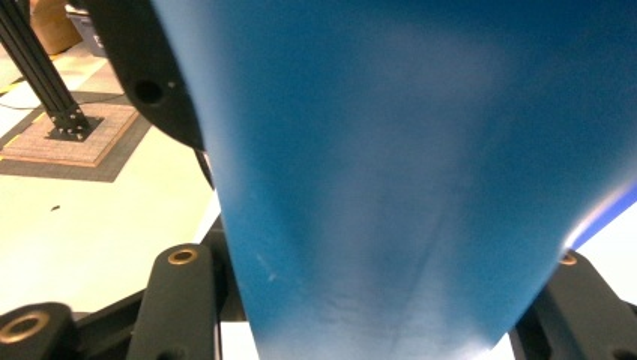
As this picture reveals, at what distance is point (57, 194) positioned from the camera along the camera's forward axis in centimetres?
122.0

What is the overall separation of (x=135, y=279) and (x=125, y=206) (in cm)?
32.5

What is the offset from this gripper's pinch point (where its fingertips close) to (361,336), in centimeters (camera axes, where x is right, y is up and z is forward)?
(0.0, -2.7, -4.2)

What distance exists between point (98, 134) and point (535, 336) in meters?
1.75

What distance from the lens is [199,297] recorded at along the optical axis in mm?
64

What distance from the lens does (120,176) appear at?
1.30 meters

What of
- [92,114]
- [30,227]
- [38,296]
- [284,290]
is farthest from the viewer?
[92,114]

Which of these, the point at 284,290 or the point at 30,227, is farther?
the point at 30,227

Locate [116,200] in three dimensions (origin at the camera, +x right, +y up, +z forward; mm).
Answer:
(-757, -79, 1219)

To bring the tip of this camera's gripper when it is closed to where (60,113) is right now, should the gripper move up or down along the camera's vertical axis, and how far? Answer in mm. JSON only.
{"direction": "up", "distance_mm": 294}

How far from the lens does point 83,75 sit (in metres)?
1.81

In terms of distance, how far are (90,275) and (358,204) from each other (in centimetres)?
123.2

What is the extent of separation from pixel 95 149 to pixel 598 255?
1.65 meters

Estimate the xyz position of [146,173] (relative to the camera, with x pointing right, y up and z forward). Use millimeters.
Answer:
(-700, 25, 1326)

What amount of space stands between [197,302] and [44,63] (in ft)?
5.60

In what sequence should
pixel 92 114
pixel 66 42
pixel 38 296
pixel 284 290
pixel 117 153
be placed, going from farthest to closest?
pixel 66 42 > pixel 92 114 > pixel 117 153 > pixel 38 296 > pixel 284 290

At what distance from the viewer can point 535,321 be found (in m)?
0.07

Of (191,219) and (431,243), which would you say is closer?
(431,243)

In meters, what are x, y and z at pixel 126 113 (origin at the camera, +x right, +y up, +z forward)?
(-0.936, 0.324, 1.589)

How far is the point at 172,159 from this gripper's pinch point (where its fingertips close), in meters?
1.43

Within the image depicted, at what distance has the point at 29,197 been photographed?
3.961 ft

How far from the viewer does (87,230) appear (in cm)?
112.2

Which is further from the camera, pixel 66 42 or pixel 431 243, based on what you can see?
pixel 66 42

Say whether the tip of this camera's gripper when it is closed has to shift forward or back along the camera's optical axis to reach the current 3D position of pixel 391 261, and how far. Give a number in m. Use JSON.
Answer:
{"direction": "back", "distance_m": 0.058}

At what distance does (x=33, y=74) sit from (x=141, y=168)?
1.805 ft

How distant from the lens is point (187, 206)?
122.6 cm

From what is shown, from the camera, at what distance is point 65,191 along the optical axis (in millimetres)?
1233
